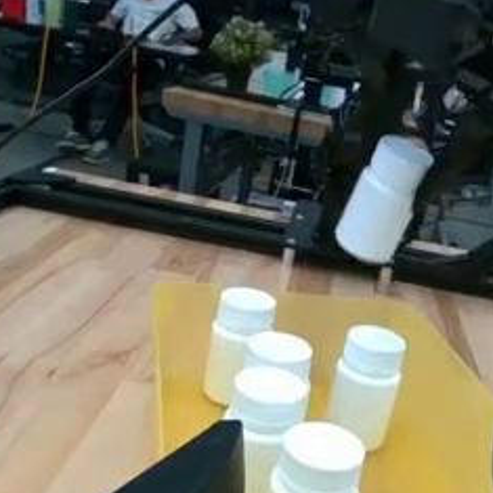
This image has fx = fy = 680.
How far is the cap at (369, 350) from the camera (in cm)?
40.1
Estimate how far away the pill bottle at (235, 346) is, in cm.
43.8
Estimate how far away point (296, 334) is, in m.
0.47
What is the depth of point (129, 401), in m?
0.43
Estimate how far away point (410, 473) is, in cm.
41.5
